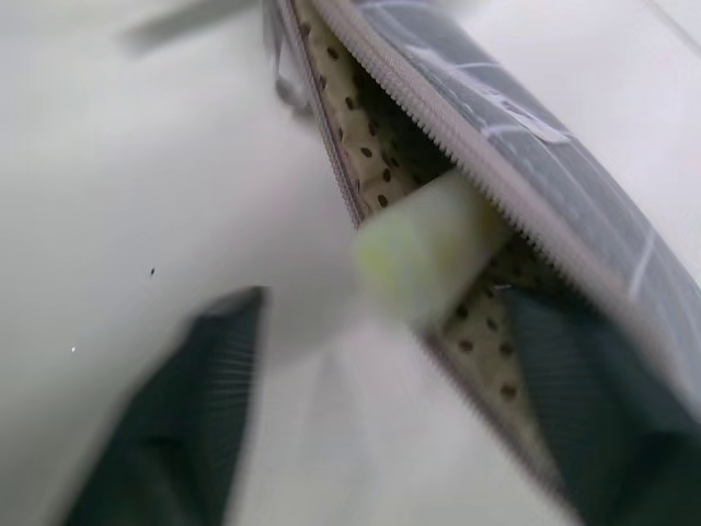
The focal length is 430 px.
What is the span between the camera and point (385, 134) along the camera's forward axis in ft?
0.362

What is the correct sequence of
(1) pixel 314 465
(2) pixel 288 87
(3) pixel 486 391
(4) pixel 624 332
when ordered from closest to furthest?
1. (4) pixel 624 332
2. (3) pixel 486 391
3. (1) pixel 314 465
4. (2) pixel 288 87

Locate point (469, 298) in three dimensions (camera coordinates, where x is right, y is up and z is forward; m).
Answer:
(0.028, -0.008, 0.099)

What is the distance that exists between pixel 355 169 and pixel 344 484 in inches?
3.65

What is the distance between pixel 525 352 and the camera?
8.9 centimetres

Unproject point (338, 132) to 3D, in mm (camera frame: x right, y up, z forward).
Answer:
(-2, 33, 108)

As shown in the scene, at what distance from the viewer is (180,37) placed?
180 mm

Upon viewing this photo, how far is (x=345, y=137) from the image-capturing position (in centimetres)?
10.7

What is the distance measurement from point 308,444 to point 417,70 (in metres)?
0.107

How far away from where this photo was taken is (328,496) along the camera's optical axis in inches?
4.98

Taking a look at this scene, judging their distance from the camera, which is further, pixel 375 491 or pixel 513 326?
pixel 375 491

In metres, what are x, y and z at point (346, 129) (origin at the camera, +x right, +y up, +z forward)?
(0.000, 0.033, 0.107)

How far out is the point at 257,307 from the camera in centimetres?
9.5

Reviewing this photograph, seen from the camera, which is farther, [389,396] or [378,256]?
[389,396]

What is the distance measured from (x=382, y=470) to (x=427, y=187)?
0.088 metres

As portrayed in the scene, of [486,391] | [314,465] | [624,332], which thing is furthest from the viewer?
[314,465]

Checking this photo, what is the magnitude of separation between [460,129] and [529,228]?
0.076ft

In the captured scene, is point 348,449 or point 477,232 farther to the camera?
point 348,449

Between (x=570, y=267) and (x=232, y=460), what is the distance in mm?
68

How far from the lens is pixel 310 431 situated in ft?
0.436

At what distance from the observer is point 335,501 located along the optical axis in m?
0.127

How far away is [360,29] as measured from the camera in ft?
0.315

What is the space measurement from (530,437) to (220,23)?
7.62 inches
